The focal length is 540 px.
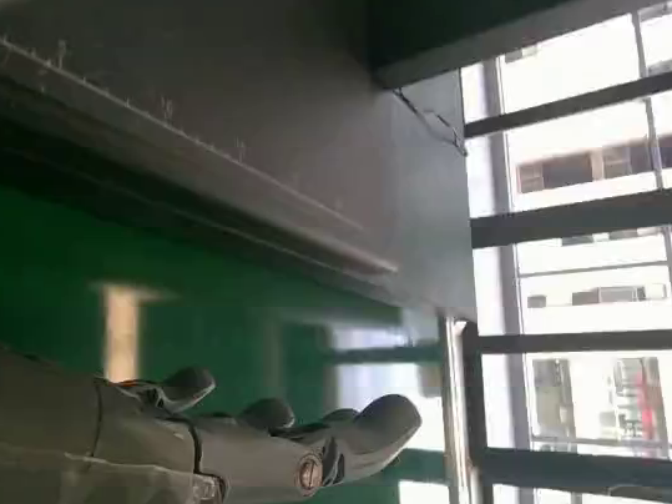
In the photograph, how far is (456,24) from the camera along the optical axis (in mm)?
366

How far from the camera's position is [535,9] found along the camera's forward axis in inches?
13.44

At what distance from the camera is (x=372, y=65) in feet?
1.311

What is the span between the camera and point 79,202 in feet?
0.811

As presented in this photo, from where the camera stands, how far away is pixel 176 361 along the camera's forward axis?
307 millimetres

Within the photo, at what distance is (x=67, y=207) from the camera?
0.819ft

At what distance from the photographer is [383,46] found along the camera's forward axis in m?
0.395
